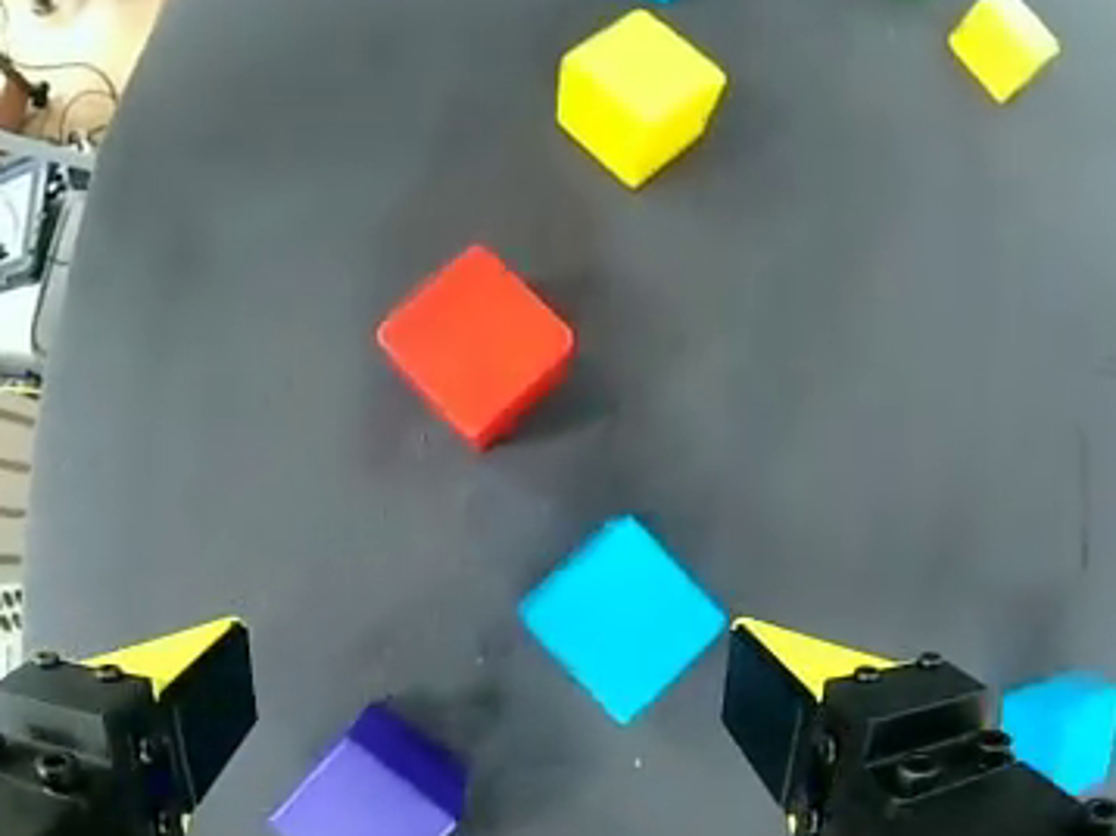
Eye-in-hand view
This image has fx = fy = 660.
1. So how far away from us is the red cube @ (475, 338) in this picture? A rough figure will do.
about 5 in
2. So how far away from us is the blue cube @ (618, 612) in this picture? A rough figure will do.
about 5 in
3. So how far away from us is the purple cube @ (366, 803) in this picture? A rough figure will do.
about 4 in
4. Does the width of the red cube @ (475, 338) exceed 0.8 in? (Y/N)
Y
